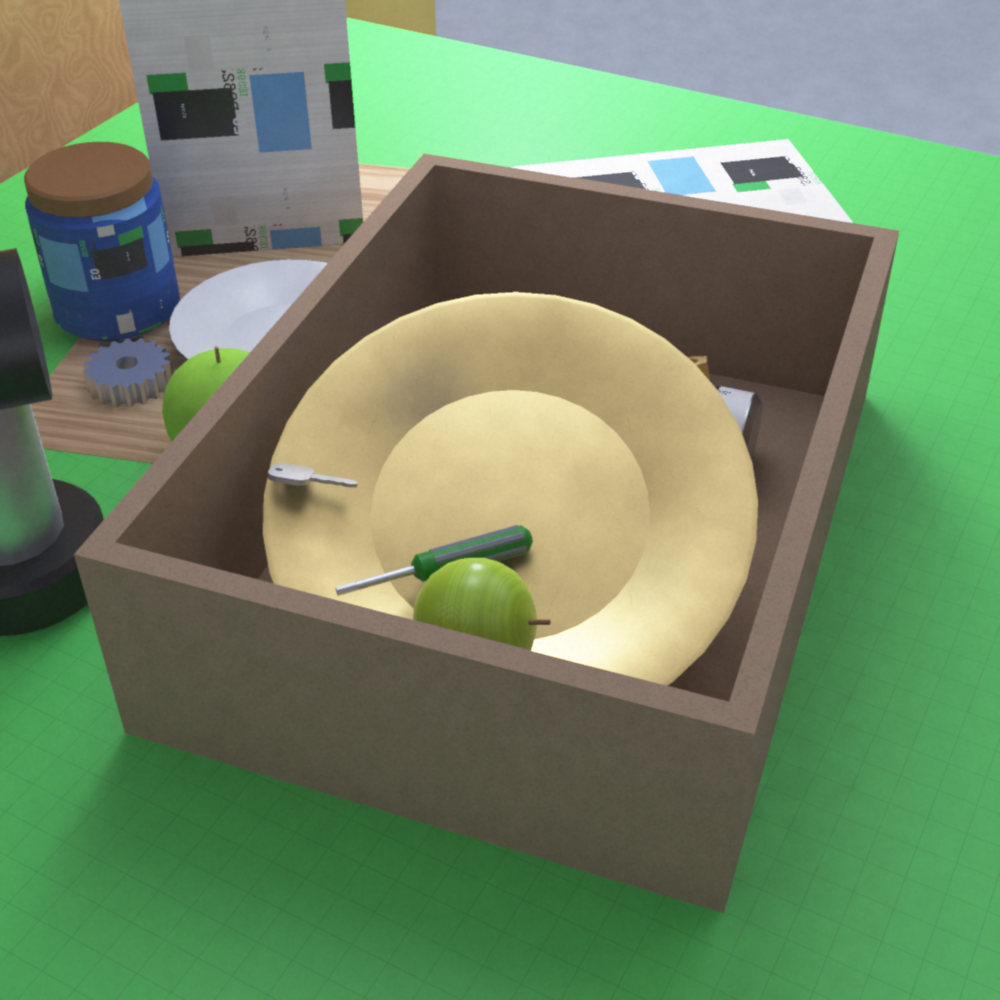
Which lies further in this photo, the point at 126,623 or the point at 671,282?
the point at 671,282

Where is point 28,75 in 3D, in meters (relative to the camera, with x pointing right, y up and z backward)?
(-0.417, 0.375, -1.226)

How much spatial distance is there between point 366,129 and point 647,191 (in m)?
0.413

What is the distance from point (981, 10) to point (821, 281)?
3035 millimetres

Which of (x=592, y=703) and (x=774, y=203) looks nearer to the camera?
(x=592, y=703)

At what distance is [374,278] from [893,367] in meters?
0.348

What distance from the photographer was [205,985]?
0.580 m

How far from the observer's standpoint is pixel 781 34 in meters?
3.373

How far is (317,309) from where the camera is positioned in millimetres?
757

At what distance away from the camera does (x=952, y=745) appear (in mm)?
673

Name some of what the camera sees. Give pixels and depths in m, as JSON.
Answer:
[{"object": "plate", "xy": [536, 457], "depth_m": 0.716}, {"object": "jar", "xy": [101, 240], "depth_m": 0.887}]

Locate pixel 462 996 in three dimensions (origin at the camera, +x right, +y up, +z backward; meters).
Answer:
(-0.016, -0.206, -0.575)

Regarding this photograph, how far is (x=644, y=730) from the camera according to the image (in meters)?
0.546

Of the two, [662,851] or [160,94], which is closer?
[662,851]

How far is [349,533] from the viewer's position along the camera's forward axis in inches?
27.46

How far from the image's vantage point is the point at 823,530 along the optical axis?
71.7cm

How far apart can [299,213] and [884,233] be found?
0.428 meters

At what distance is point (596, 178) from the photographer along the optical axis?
43.77 inches
